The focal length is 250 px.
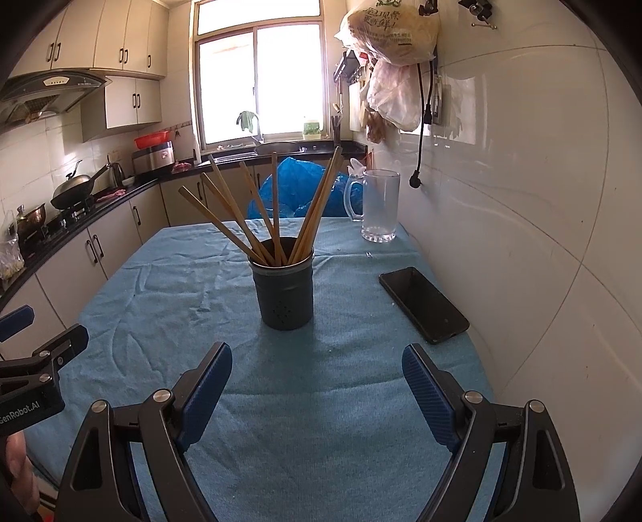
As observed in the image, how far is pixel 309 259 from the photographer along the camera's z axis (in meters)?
0.282

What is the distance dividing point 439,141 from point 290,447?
0.700 m

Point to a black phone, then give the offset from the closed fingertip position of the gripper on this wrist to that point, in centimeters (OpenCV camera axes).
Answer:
(423,304), offset (15.9, 0.3, 21.2)

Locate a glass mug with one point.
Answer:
(377, 205)

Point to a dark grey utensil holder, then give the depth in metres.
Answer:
[286,287], 0.283 metres

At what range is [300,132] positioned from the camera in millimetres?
1828

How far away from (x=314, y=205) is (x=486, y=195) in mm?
351

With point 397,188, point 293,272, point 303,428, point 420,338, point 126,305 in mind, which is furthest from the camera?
point 397,188

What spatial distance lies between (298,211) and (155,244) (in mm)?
422

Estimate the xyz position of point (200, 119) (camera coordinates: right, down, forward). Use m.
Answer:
(-1.039, -1.423, 1.690)

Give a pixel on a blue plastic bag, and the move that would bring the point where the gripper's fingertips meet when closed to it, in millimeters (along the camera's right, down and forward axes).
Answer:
[297,187], offset (-70, -367, 727)

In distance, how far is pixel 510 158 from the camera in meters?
0.282

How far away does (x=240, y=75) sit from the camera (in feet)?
4.931

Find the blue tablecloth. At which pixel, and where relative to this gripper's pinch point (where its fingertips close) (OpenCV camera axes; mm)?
(321,422), offset (4, 106, 84)

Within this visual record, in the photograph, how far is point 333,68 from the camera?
4.719 feet

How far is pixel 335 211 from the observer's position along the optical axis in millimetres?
700

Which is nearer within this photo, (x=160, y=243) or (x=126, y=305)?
(x=126, y=305)

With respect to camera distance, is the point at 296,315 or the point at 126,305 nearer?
the point at 296,315

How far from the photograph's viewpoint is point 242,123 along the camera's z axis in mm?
1521

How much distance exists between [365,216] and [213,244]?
0.356 m

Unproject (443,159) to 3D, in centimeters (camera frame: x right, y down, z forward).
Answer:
(32.4, -30.2, 51.4)

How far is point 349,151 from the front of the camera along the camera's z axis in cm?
141.7
